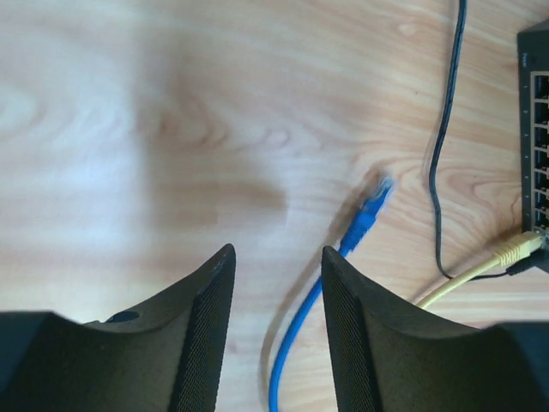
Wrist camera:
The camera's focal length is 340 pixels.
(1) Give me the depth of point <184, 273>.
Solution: Around 6.6 inches
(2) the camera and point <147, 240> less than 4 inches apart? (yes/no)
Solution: No
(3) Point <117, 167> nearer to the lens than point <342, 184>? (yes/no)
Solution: Yes
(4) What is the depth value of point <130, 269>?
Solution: Around 6.3 inches
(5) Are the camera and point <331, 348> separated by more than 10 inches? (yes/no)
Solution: No
